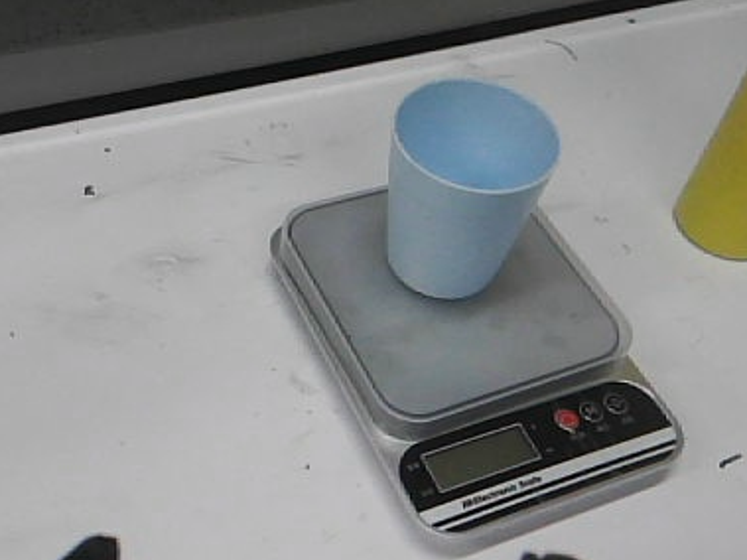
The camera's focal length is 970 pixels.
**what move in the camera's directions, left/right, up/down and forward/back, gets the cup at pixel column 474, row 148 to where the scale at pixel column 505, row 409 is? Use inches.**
0.6 to the right / 4.8 down / 0.1 forward

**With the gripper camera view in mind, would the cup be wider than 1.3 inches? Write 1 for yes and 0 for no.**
1

